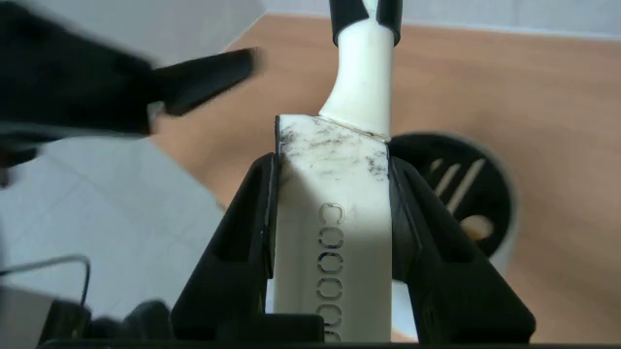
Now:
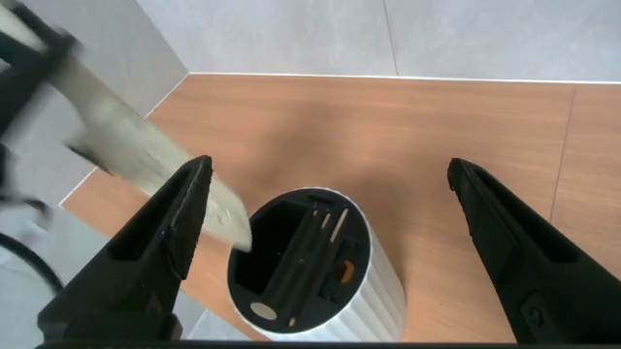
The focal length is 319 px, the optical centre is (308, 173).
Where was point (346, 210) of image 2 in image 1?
[482, 161]
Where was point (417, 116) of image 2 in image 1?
[537, 75]
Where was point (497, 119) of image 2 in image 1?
out of view
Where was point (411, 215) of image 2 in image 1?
[519, 184]
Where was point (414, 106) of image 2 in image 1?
[534, 62]
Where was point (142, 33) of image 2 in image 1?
out of view
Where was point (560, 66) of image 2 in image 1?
out of view
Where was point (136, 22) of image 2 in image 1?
out of view
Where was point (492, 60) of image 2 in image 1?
out of view
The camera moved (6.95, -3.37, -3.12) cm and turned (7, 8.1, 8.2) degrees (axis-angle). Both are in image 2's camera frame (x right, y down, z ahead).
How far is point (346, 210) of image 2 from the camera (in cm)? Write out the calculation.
In image 1: (482, 161)
Lens distortion: small
Corrected for the turn = (482, 161) rotated by (-7, -8.1, -8.2) degrees = (427, 179)
Shift in x = 427 - 346 = 81 px
Pixels from centre = 427 - 308 = 119 px
Depth = (focal length * move right - pixels from centre * move ahead) / shift = (319 * 6.95 - 119 * (-3.12)) / 81 = (2217.05 - (-371.28)) / 81 = 2588.33 / 81 = 32.0 cm
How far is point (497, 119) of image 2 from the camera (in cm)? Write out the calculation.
In image 1: out of view, so can't triangulate
Depth by eye: about 57.1 cm
